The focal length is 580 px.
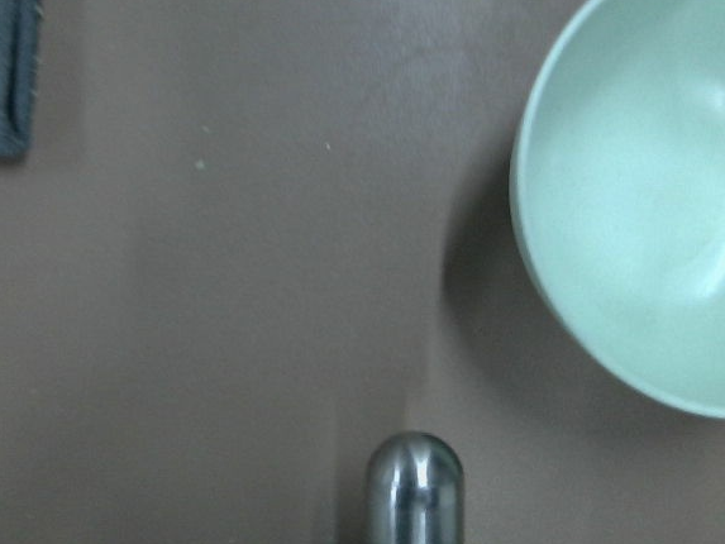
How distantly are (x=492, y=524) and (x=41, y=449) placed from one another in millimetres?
233

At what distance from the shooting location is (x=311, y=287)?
1.015 ft

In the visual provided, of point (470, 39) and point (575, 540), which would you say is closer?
point (575, 540)

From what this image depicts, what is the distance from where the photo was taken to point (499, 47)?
1.058ft

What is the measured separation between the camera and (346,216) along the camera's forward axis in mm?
314

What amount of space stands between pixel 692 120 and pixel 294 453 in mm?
252

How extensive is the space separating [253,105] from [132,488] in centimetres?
21.0

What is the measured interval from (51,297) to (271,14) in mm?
195

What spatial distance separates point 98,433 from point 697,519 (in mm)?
306

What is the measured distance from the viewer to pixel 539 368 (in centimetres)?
30.3

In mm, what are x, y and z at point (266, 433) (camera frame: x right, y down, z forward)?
(-49, 83, 301)

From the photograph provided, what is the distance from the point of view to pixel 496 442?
29.9 cm

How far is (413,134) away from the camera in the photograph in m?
0.32

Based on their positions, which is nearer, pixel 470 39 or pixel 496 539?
pixel 496 539

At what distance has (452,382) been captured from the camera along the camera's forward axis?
30.3 centimetres

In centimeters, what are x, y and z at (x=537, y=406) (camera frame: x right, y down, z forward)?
(8.9, 6.9, 30.1)

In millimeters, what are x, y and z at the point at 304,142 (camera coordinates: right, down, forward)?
(-32, -71, 317)

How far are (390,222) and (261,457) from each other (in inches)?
5.48

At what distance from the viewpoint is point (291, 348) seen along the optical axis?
30.6 centimetres

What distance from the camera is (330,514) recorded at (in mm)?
296
